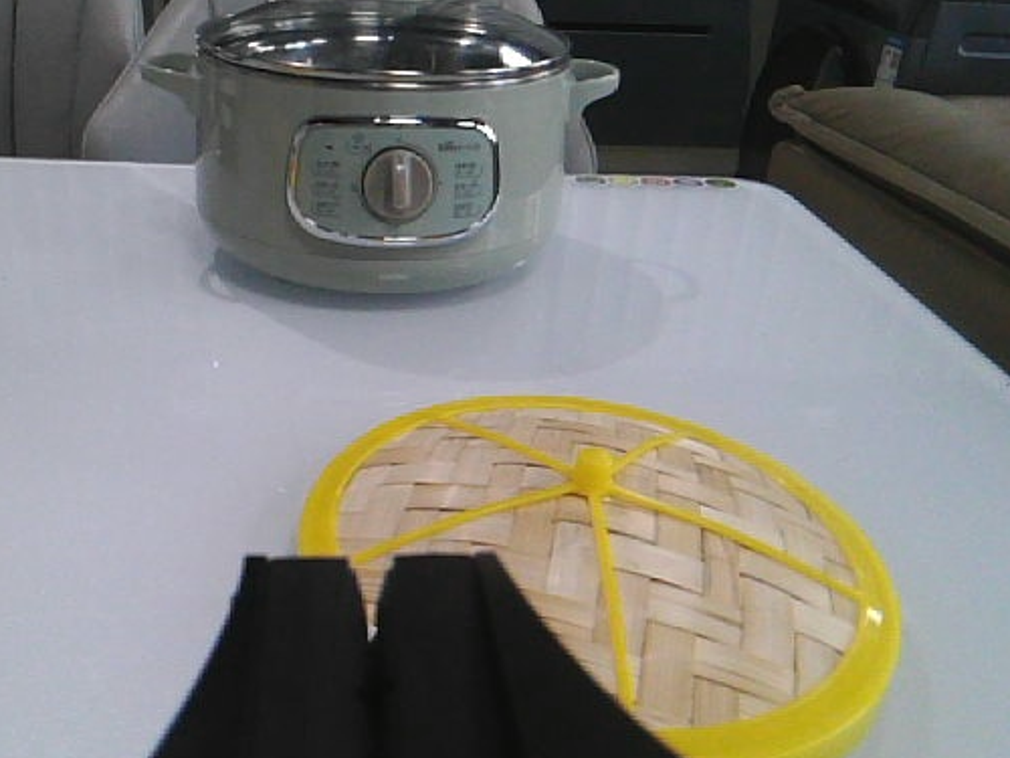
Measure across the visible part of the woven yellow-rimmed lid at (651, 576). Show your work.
True span ≈ 21.7 cm
Opposite edges: (363, 436), (885, 690)
Span in the image = √((885 − 363)² + (690 − 436)²) = 581 px
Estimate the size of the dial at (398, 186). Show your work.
True span ≈ 4.0 cm
Opposite edges: (398, 148), (398, 221)
Span in the image = 221 − 148 = 73 px
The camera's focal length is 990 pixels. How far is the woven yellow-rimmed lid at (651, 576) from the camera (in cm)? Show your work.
Depth = focal length × true span ÷ span in the image = 990 × 21.7 ÷ 581 = 37.0 cm
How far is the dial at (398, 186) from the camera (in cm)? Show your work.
Depth = focal length × true span ÷ span in the image = 990 × 4.0 ÷ 73 = 54.2 cm
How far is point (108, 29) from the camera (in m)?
1.36
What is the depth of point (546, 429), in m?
0.43
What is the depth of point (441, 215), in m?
0.56
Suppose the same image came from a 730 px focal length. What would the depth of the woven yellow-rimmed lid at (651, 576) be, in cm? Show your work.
Depth = focal length × true span ÷ span in the image = 730 × 21.7 ÷ 581 = 27.3 cm
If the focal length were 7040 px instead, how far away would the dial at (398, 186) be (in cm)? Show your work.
Depth = focal length × true span ÷ span in the image = 7040 × 4.0 ÷ 73 = 385.8 cm
